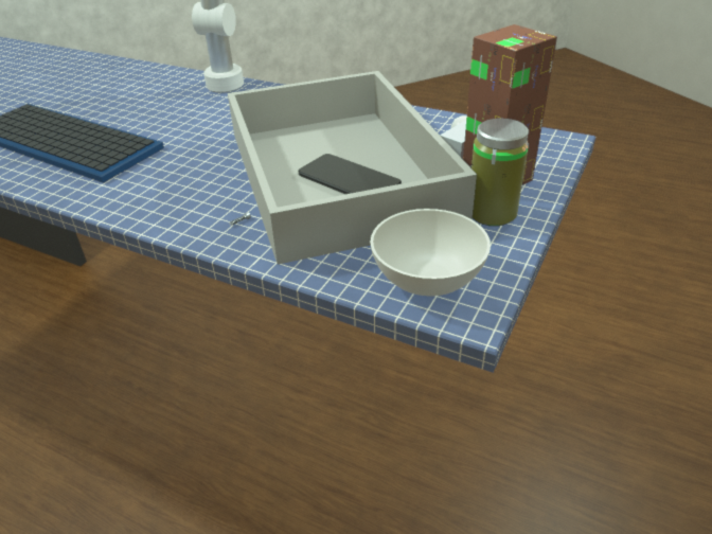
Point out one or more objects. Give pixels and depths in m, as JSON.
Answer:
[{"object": "jar", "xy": [498, 171], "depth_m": 0.744}, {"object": "bowl", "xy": [429, 250], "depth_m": 0.747}, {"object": "keyboard", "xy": [67, 141], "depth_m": 1.006}, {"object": "phone", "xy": [344, 175], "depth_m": 0.896}]

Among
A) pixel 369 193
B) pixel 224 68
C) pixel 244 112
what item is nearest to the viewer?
pixel 369 193

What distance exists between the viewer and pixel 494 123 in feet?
2.477

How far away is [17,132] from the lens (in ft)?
3.406

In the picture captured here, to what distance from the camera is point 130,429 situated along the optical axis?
169.1 centimetres

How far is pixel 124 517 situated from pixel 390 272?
3.909 feet

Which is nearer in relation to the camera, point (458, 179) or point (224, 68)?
point (458, 179)

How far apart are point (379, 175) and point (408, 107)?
0.120 m

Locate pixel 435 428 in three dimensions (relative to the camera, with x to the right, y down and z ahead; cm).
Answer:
(21.8, 44.0, 166.9)

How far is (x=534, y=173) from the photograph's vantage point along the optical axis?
2.970ft

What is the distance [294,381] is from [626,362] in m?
0.991

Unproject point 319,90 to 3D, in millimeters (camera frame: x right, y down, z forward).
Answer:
(-62, -297, 1026)

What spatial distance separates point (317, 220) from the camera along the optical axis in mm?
730

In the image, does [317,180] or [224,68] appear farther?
[224,68]

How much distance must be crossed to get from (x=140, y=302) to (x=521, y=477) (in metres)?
1.366

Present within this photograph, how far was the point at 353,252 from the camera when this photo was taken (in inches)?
30.12

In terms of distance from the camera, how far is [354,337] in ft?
6.408

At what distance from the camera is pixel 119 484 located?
1555mm
